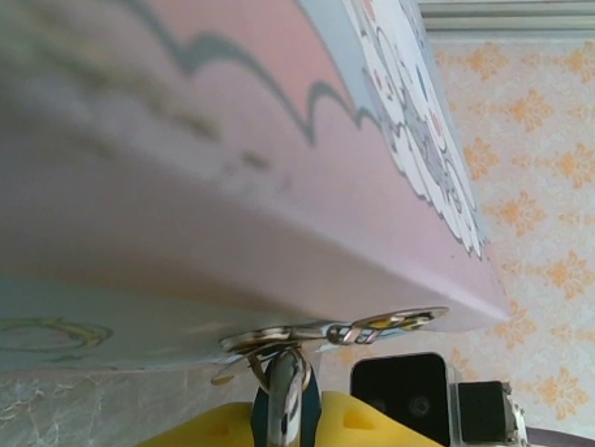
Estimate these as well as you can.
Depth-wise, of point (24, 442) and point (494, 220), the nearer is point (24, 442).
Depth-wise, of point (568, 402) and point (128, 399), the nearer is point (128, 399).
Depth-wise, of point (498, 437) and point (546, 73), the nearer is point (498, 437).
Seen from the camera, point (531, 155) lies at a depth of 68.6 centimeters.
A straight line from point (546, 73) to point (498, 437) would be 63.7 centimeters long.
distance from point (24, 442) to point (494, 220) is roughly 62.5 centimeters
